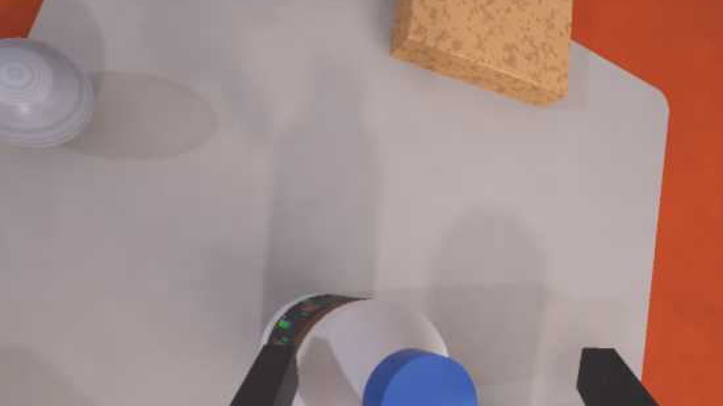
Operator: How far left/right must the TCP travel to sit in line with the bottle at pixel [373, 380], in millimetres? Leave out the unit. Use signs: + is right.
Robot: -18
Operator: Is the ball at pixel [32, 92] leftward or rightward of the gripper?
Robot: left
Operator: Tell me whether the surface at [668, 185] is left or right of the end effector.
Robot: right
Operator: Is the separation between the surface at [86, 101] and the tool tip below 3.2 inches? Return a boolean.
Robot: false
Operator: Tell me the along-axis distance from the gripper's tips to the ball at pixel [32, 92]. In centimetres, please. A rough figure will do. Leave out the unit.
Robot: 5
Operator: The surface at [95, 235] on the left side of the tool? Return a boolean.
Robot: true
